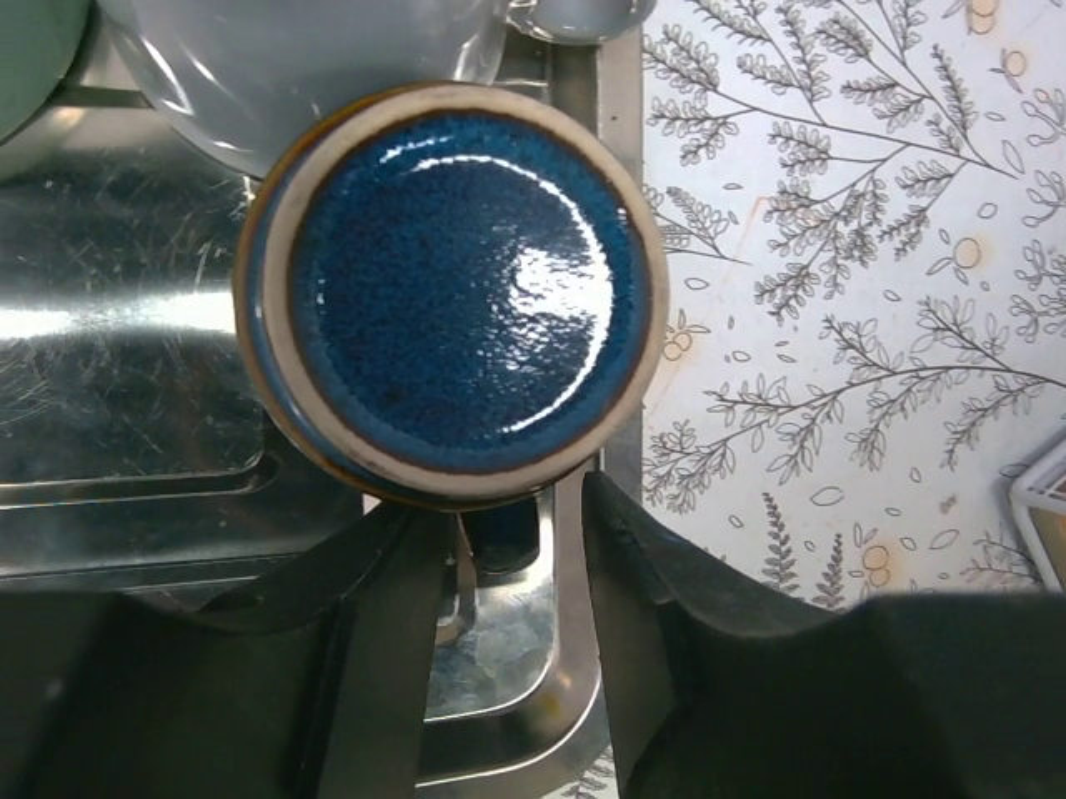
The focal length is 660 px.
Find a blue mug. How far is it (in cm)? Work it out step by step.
Pixel: (450, 275)
Endpoints: (235, 296), (667, 296)
Apparent size = 667 − 235 = 432 px
Actual size ≈ 5.8 cm
Distance = focal length × actual size / apparent size = 660 × 5.8 / 432 = 8.9 cm
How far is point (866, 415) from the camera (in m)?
0.188
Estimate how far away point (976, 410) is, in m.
0.196
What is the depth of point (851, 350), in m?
0.185
